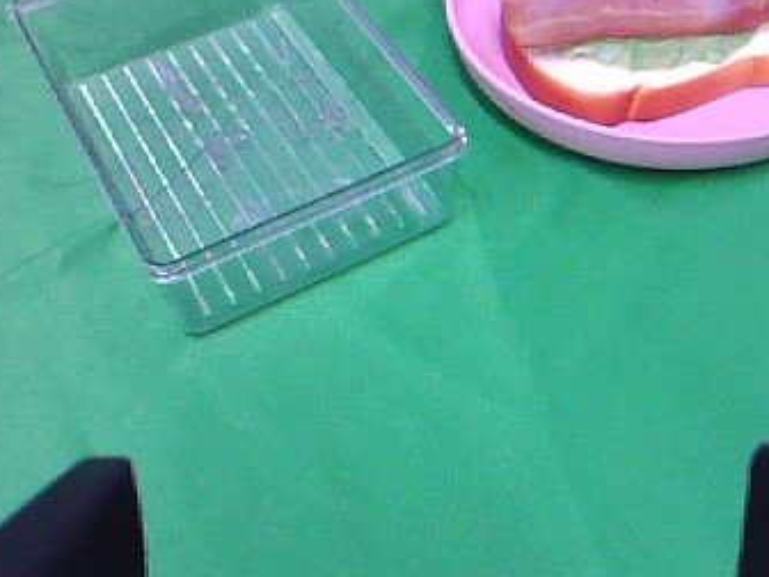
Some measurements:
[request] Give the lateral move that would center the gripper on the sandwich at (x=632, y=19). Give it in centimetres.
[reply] Should be 9.3 cm to the right.
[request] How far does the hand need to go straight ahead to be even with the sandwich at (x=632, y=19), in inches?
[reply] Close to 16.0 in.
